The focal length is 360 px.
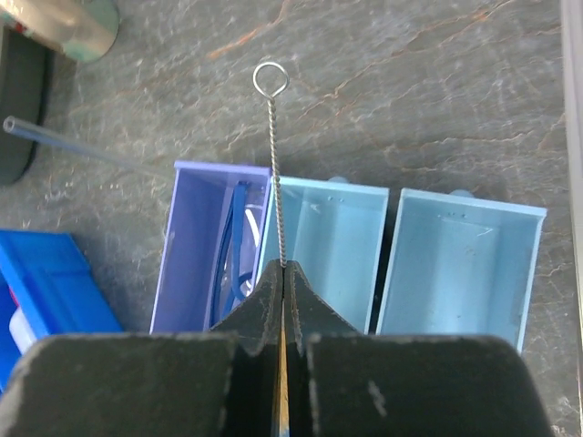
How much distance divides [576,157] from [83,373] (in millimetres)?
313

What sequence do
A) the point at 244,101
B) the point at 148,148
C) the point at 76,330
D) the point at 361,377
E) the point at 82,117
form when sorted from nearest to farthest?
the point at 361,377
the point at 76,330
the point at 244,101
the point at 148,148
the point at 82,117

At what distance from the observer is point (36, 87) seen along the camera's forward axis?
0.388 m

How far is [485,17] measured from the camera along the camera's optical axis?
0.898 feet

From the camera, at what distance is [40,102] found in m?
0.402

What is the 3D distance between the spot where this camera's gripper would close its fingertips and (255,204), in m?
0.167

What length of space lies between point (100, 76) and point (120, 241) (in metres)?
0.184

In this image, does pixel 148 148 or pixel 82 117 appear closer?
pixel 148 148

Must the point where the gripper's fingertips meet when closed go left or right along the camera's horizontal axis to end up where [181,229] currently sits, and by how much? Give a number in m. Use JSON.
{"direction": "left", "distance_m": 0.079}

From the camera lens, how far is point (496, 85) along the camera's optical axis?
0.875 ft

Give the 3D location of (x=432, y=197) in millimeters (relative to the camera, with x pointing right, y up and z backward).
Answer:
(81, 13, -202)

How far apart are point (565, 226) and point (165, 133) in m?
0.344

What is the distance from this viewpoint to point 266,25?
329 mm

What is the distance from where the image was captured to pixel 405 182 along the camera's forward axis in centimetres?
27.9

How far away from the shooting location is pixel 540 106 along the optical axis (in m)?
0.257

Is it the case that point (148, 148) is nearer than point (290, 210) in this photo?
No

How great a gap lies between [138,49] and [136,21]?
33mm

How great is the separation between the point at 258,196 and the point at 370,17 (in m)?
0.180

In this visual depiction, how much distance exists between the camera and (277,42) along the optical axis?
1.063 ft

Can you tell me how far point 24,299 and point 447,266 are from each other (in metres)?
0.323

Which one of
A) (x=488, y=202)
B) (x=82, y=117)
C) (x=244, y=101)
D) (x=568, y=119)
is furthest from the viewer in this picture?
(x=82, y=117)

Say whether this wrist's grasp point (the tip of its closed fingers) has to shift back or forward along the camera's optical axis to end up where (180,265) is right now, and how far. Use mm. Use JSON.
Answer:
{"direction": "forward", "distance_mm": 120}

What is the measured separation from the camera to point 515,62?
0.264 m

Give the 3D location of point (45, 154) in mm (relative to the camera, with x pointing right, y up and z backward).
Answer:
(-274, 73, -395)

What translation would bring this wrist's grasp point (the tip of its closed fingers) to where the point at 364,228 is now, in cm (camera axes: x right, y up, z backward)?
(6.1, 1.4, -13.2)

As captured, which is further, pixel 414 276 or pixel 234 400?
pixel 414 276

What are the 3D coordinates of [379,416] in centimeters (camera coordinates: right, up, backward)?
(0.7, -1.6, -3.0)
